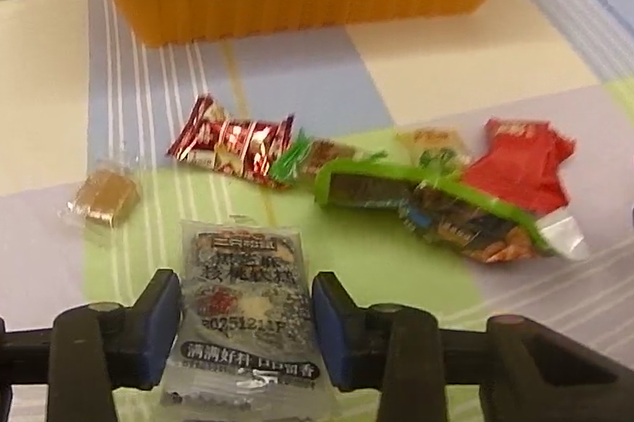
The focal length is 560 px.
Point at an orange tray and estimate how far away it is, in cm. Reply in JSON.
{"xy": [308, 3], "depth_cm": 29.5}
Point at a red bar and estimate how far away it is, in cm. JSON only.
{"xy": [233, 142], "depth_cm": 24.0}
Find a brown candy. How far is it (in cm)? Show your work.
Pixel: (105, 198)
Opposite edges: (82, 183), (133, 208)
Size in pixels = sqrt((133 - 82)**2 + (208 - 183)**2) = 57 px
Physical size ~ 2.4 cm
Depth = focal length * physical size / size in pixels = 560 * 2.4 / 57 = 23.6 cm
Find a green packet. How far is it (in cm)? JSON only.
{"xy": [421, 206], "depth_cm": 20.5}
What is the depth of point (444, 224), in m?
0.20
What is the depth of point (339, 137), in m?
0.26
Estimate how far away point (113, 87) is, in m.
0.29
